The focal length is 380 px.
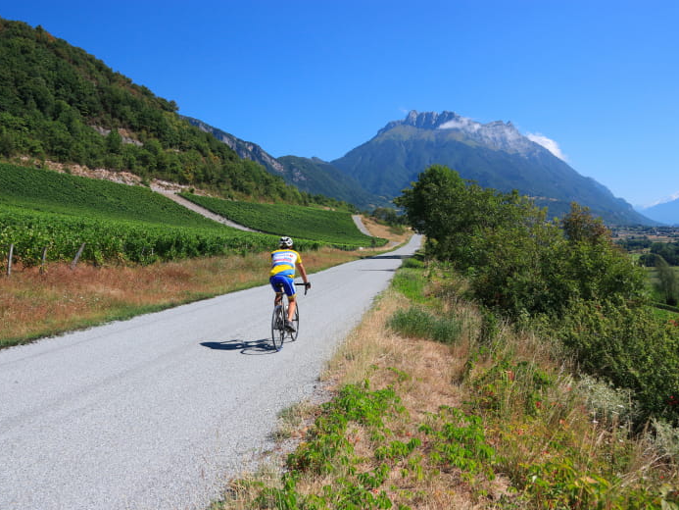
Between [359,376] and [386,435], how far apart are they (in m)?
1.65

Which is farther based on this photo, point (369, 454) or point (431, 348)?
point (431, 348)

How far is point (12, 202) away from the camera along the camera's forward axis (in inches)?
1687

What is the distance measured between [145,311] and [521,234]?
43.6 ft

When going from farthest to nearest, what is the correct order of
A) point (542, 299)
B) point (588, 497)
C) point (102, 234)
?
1. point (102, 234)
2. point (542, 299)
3. point (588, 497)

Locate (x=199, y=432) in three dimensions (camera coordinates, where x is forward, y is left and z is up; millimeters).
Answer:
(4100, 1498, -1893)

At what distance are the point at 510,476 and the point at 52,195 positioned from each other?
66206 millimetres

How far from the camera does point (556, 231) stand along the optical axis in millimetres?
13913

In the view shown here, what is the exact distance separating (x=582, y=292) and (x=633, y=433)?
19.0 ft

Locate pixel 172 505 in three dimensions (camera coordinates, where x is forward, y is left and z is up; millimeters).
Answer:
(2949, 1282, -1928)

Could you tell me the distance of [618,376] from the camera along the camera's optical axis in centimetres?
658

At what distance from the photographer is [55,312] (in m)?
8.95

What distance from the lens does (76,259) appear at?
13435 millimetres

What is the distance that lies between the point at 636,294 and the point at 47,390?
12.7 meters

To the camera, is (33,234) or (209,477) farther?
(33,234)

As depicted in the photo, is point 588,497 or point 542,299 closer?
point 588,497

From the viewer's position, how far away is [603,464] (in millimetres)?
3807

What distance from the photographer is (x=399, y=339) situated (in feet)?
26.1

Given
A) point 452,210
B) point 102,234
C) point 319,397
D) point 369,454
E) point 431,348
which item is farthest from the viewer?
point 452,210

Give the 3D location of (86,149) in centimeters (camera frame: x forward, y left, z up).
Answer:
(7681, 5076, 2113)

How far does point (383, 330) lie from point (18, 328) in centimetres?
742

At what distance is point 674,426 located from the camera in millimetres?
5274

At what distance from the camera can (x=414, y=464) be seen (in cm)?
340
